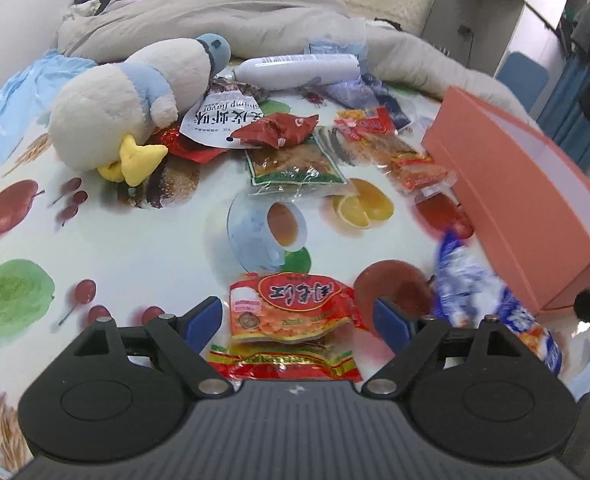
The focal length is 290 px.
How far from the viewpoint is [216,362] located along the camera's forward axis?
152 mm

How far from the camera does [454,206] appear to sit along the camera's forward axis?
328mm

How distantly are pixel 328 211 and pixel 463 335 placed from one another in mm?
197

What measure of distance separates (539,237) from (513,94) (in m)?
0.850

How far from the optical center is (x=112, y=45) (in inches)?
16.63

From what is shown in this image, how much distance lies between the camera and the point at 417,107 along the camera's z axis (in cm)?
55.3

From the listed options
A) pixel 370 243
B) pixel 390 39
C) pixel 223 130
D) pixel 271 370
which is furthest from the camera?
pixel 390 39

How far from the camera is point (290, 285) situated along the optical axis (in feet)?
0.613

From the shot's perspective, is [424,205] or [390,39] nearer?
[424,205]

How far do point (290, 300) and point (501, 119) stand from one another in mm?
493

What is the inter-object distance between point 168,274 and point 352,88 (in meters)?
0.398

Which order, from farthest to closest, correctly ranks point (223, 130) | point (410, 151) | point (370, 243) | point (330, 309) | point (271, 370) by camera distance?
point (410, 151), point (223, 130), point (370, 243), point (330, 309), point (271, 370)

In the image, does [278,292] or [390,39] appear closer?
[278,292]

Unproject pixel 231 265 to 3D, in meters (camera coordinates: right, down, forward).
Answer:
(-0.047, 0.019, 0.208)

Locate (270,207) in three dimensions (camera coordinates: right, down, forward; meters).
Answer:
(-0.023, -0.029, 0.258)

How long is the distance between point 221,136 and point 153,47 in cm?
13.9

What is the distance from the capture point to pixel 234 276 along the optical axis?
7.96 inches

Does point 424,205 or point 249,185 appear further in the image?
point 424,205

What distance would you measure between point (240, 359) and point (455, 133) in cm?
39.3

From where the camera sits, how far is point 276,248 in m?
0.228

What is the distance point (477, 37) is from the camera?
4.400ft

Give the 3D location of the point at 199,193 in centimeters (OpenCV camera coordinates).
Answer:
(-8.9, -4.2, 25.2)

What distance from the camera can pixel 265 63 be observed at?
378 mm
